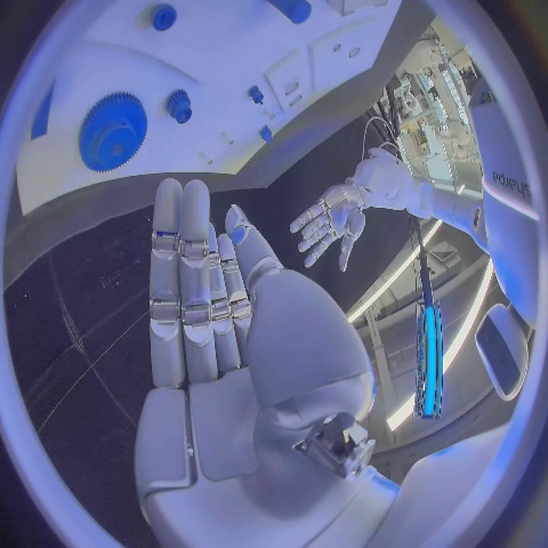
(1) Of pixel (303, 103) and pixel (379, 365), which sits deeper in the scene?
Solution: Pixel (379, 365)
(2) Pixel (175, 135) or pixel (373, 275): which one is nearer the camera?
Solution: Pixel (175, 135)
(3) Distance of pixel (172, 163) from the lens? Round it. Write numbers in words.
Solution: Seven inches
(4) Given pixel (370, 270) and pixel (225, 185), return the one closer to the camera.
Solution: Pixel (225, 185)
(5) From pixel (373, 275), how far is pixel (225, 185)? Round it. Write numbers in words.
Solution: Fifty-six inches
